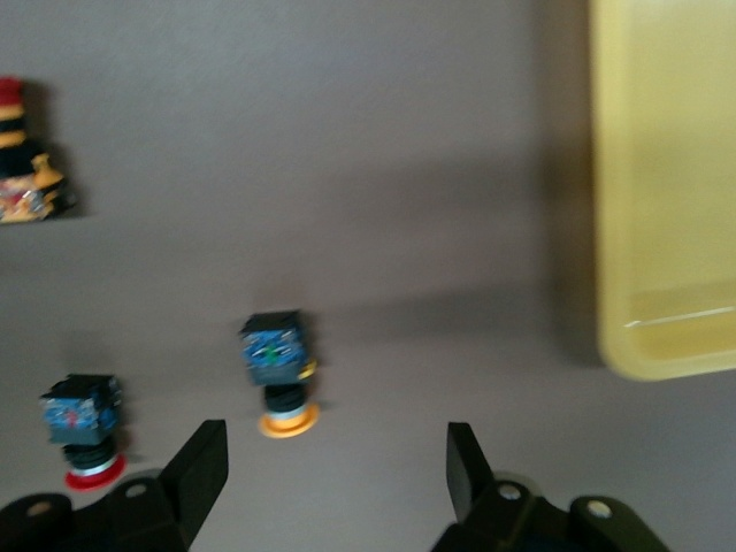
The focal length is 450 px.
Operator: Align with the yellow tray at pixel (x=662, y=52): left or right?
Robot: Right
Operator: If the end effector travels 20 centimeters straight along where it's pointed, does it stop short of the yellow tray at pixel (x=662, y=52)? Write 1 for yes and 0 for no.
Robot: 0
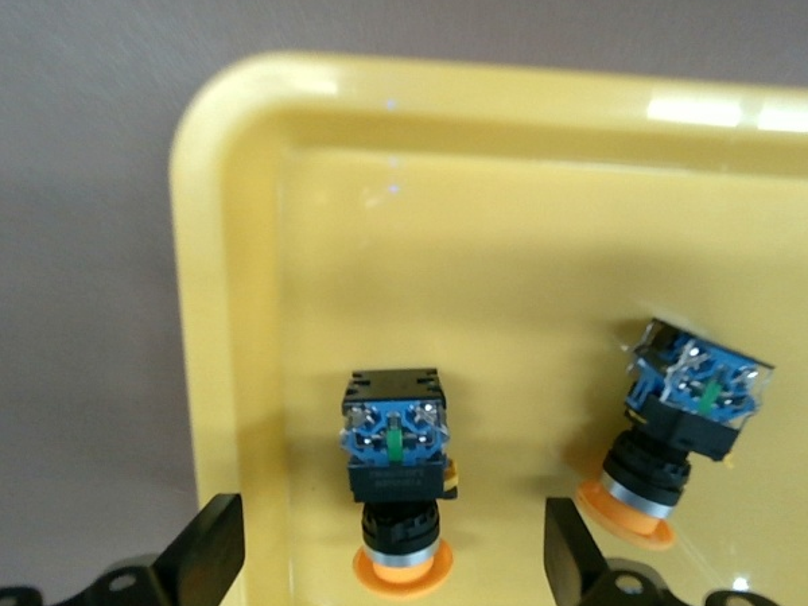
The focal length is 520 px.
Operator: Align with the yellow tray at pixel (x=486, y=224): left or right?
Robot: Right
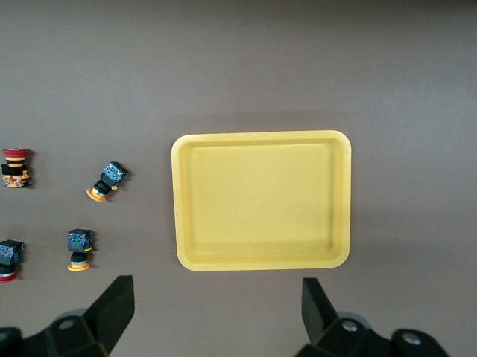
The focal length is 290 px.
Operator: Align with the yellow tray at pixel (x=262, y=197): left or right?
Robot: Right
